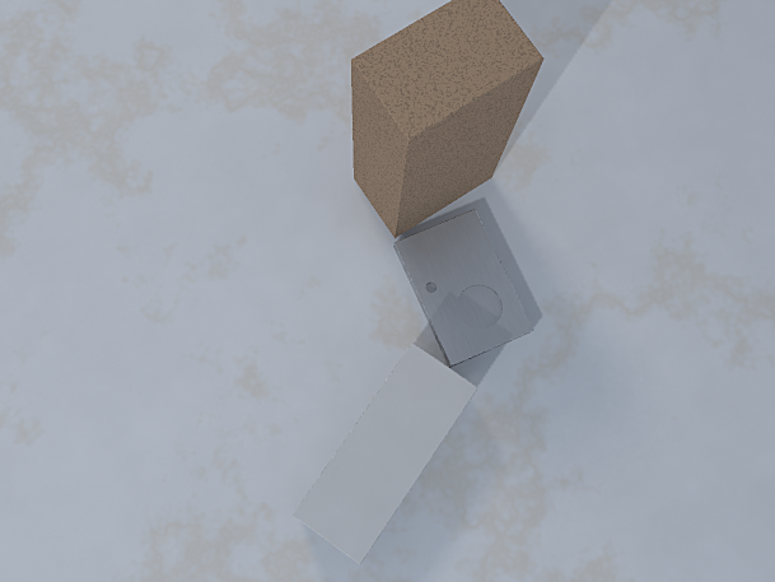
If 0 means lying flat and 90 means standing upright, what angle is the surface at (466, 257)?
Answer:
0°
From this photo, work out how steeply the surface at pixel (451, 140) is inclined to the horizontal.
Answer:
90°
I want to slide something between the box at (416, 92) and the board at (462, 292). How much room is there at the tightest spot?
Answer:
0.5 centimeters
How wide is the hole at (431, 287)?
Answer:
0.8 centimeters
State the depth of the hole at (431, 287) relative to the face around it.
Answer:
0.4 centimeters
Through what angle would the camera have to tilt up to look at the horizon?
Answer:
76°
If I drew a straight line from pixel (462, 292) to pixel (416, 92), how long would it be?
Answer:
18.0 centimeters
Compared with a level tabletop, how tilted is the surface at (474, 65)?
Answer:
0°
